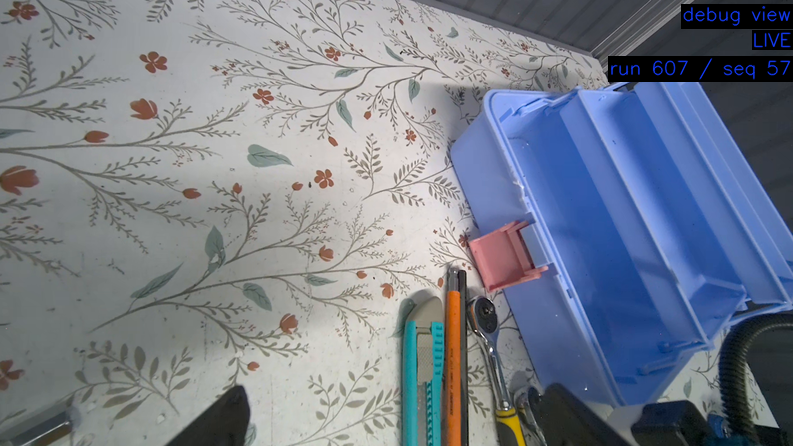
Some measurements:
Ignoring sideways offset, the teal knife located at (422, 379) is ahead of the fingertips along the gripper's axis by 85mm.
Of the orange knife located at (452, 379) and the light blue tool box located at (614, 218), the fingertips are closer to the orange knife.
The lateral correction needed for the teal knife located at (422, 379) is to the right.
